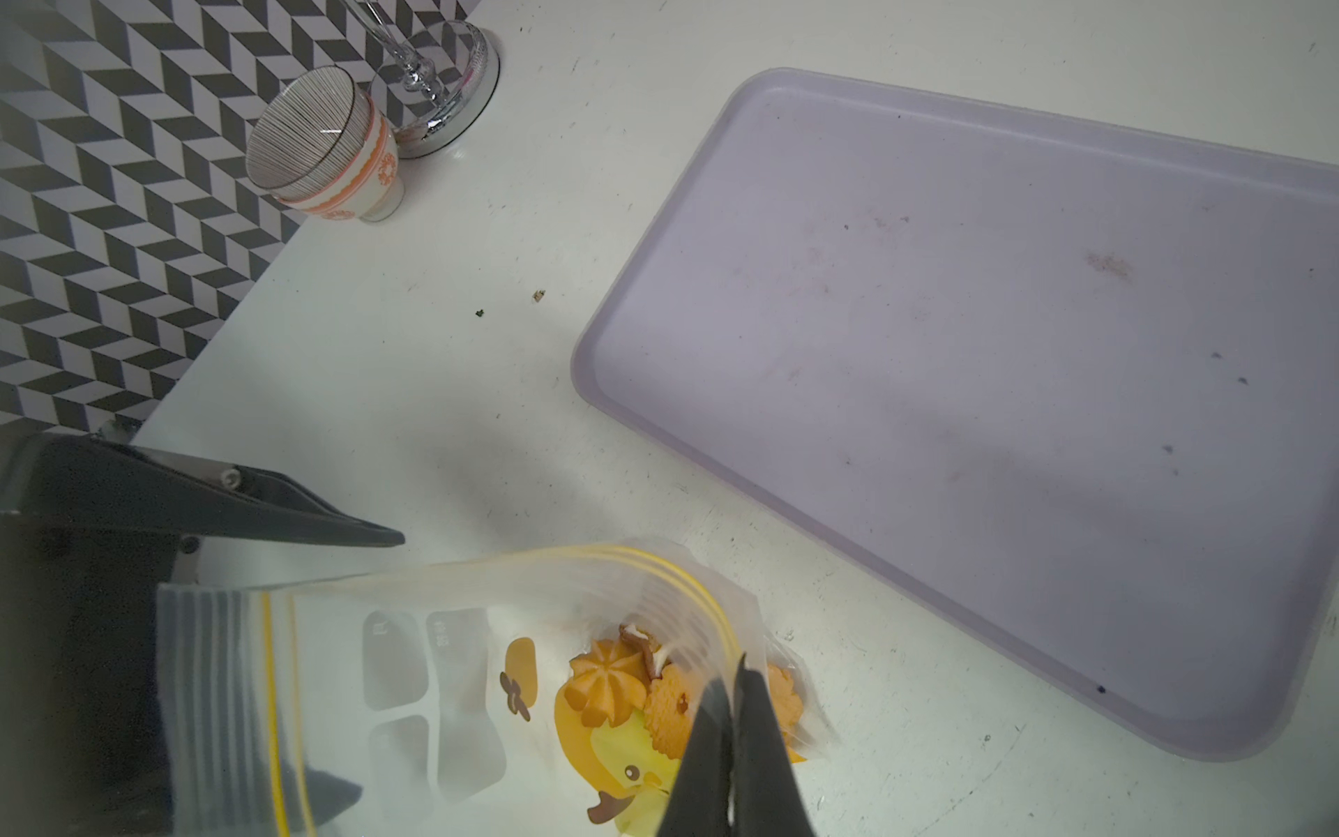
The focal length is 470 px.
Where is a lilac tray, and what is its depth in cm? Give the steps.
Position in the image: (978, 326)
Edges: (898, 587), (1170, 137)
Apparent size = sqrt((1170 - 898)^2 + (587 - 137)^2) = 526 px
True size ≈ 28.8 cm
Depth = focal length * true size / apparent size = 470 * 28.8 / 526 = 25.7 cm
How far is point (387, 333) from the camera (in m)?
0.395
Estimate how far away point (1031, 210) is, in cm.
27.6
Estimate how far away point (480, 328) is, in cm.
36.7
